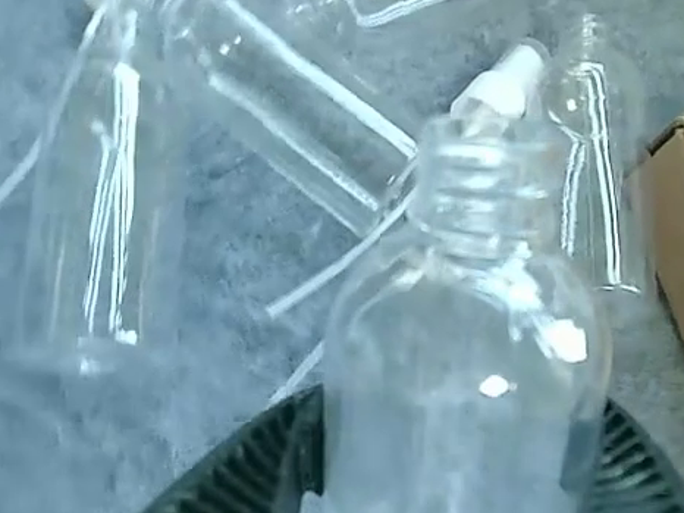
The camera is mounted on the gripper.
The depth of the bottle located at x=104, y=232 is 21.7 cm.
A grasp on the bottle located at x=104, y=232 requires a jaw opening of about 4.7 cm.
